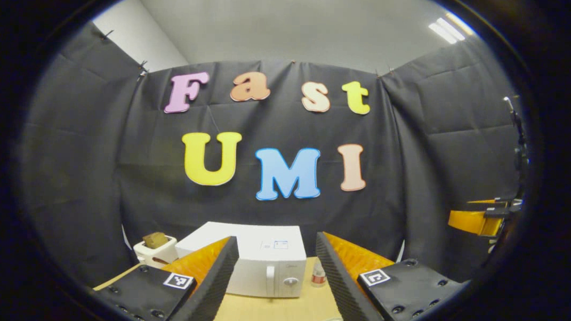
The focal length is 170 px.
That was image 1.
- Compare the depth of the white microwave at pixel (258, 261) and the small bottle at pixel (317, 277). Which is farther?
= small bottle
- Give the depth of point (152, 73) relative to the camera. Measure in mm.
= 925
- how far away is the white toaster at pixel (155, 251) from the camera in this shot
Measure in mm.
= 466
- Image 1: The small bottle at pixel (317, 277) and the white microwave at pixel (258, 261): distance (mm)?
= 284
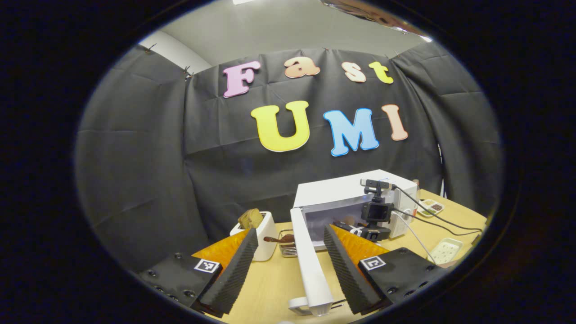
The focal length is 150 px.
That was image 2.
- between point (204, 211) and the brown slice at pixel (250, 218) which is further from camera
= point (204, 211)
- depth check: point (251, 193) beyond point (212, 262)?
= yes
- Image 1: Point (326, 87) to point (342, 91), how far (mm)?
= 138
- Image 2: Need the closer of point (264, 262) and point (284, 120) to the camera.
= point (264, 262)
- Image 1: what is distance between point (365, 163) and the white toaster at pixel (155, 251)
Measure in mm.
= 1330
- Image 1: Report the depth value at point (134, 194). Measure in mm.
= 721
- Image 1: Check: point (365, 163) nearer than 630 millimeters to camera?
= no
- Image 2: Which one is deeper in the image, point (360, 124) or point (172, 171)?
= point (360, 124)
